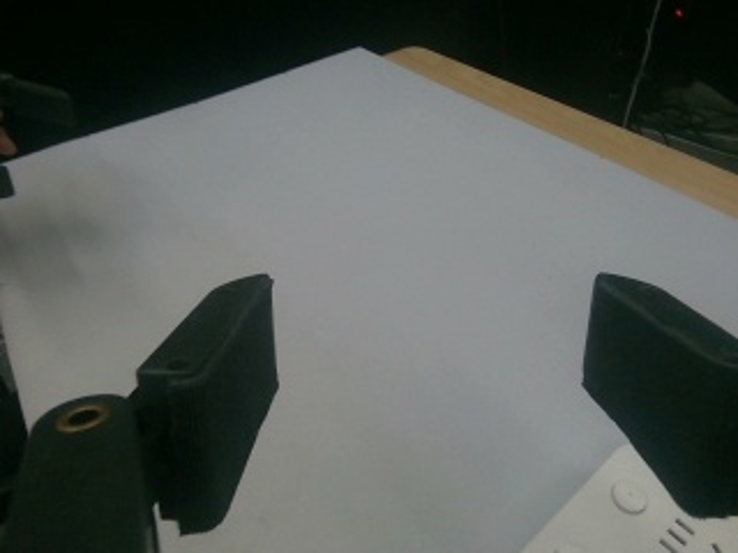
**Say the depth of the point at (183,222).**
The photo places the point at (183,222) at a depth of 0.431 meters.

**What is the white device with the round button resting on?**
The white tabletop surface

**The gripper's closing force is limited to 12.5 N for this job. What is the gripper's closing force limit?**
12.5 N

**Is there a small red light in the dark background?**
Yes, a small red light shows in the dark background.

**Which has more distance from the camera: the point at (628,508) or the point at (582,243)?**
Out of the point at (582,243) and the point at (628,508), the one further from the camera is the point at (582,243).

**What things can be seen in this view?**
Two dark gripper fingers, a white surface, a light wood edge, part of a white device, and cables

**Which one's nearer, the point at (328,328) or the point at (144,210)?**
When the point at (328,328) and the point at (144,210) are compared by distance to the camera, the closer is the point at (328,328).

**Where along the depth axis is the point at (270,478), counting from the camera?**
The distance between the lens and the point at (270,478) is 0.265 meters.

